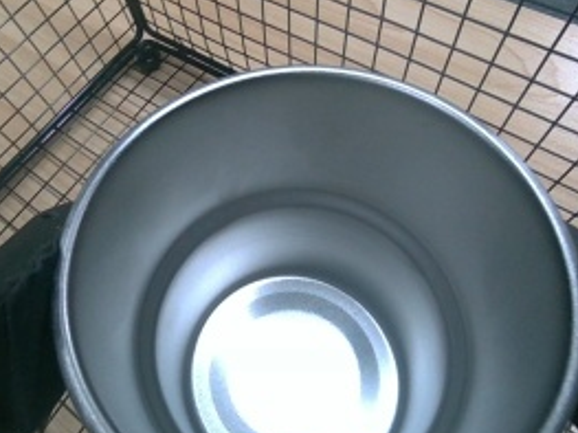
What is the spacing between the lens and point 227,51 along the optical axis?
0.26 m

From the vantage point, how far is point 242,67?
250 millimetres

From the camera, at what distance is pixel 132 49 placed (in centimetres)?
25.5

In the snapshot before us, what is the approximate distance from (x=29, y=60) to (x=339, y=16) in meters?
0.18

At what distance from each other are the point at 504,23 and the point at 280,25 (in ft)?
0.39

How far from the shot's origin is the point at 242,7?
27.2cm

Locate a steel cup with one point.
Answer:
(315, 264)

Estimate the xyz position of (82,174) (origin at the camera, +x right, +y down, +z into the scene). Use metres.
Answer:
(-0.103, -0.021, 0.229)

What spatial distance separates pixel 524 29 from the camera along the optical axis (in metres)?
0.26

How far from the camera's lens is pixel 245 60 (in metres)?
0.25

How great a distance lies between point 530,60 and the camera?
24.9 centimetres

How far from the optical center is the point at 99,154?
23.3 cm

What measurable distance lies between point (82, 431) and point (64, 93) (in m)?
0.17

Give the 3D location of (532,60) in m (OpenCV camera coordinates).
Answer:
(0.123, -0.079, 0.249)

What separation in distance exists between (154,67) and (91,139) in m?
0.05
